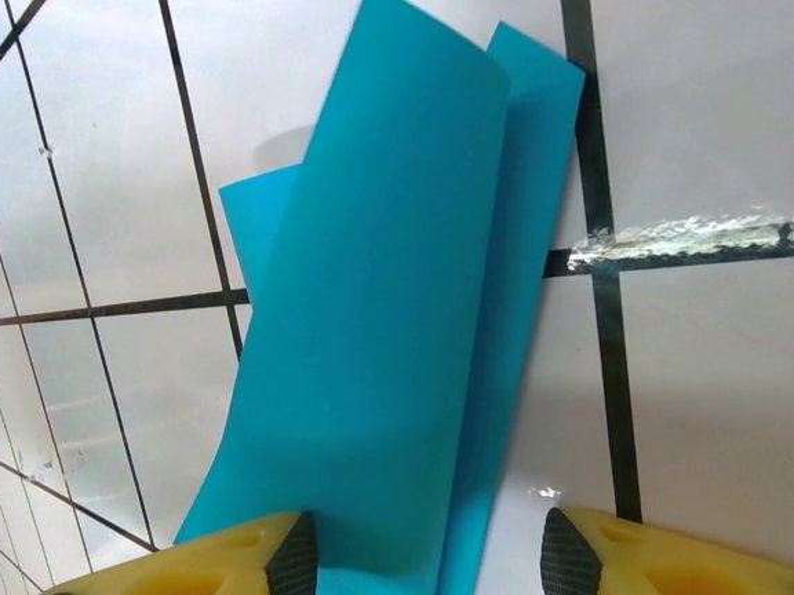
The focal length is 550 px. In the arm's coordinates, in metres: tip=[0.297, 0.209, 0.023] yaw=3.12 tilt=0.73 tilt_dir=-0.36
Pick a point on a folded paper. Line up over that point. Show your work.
Folded paper: at (394, 316)
Going straight down, the gripper lands at: (432, 537)
Offset right in the picture ≈ -0.001 m
Offset up in the picture ≈ 0.040 m
Picture right, in the arm's axes = (cos(yaw), sin(yaw)) = (cos(3.12), sin(3.12)) = (-1.000, 0.022)
Picture up, in the arm's axes = (-sin(yaw), cos(yaw)) = (-0.022, -1.000)
Move = offset right × picture right + offset up × picture up = -0.001 × (-1.000, 0.022) + 0.040 × (-0.022, -1.000) = (0.000, -0.040) m
Target = tip + move = (0.297, 0.209) + (0.000, -0.040) = (0.297, 0.169) m
Distance to move = √(0.000² + (-0.040)²) = 0.040 m
Lined up before moving (within 0.02 m)? 0.040 ≥ 0.02, so no
